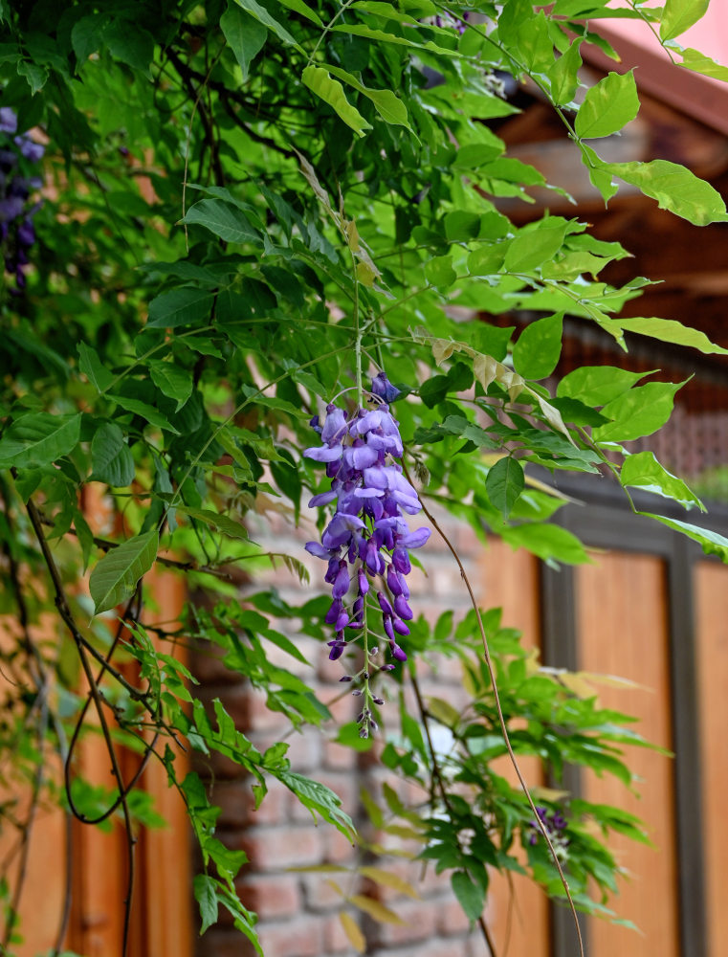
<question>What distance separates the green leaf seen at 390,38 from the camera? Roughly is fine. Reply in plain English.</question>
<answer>It's roughly 1.0 m from the lens.</answer>
